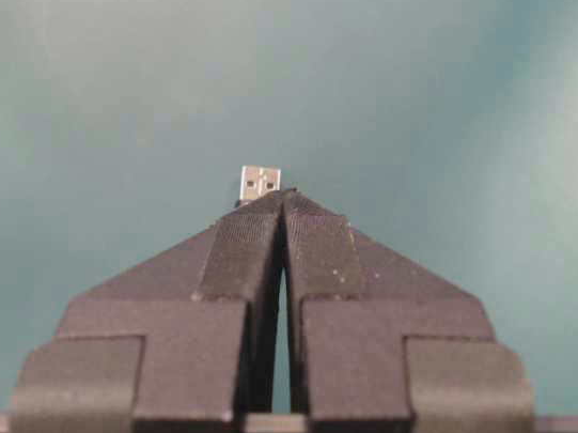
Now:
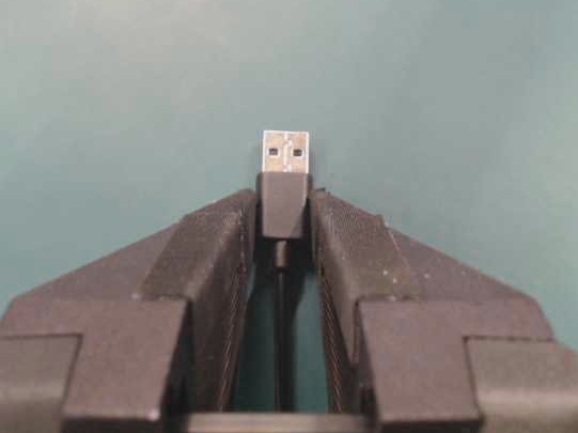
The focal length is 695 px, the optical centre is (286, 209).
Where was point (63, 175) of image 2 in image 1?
[106, 256]
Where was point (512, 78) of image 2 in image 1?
[454, 202]
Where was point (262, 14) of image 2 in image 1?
[266, 144]
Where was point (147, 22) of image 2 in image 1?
[178, 145]
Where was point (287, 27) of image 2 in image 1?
[285, 154]
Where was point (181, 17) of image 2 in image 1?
[204, 142]
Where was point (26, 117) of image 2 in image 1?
[80, 210]
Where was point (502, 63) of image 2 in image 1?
[447, 190]
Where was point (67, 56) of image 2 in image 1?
[115, 166]
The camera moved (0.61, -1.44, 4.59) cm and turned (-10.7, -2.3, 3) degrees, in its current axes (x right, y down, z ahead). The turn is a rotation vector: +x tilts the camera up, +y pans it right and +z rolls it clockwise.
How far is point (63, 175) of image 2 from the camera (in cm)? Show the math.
In image 1: (106, 256)
Lens distortion: small
Corrected for the turn = (106, 256) rotated by (10.7, 2.3, -3) degrees = (134, 135)
Shift in x = 134 - 63 = 71 px
Pixels from centre = 134 - 286 = -152 px
Depth = (focal length * move right - pixels from centre * move ahead) / shift = (695 * 0.61 - (-152) * 4.59) / 71 = (423.95 - (-697.68)) / 71 = 1121.63 / 71 = 15.8 cm
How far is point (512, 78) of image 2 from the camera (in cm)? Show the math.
In image 1: (454, 202)
Lens distortion: small
Corrected for the turn = (454, 202) rotated by (10.7, 2.3, -3) degrees = (484, 60)
Shift in x = 484 - 512 = -28 px
Pixels from centre = 484 - 286 = 198 px
Depth = (focal length * move right - pixels from centre * move ahead) / shift = (695 * 0.61 - 198 * 4.59) / (-28) = (423.95 - 908.82) / (-28) = -484.87 / (-28) = 17.3 cm
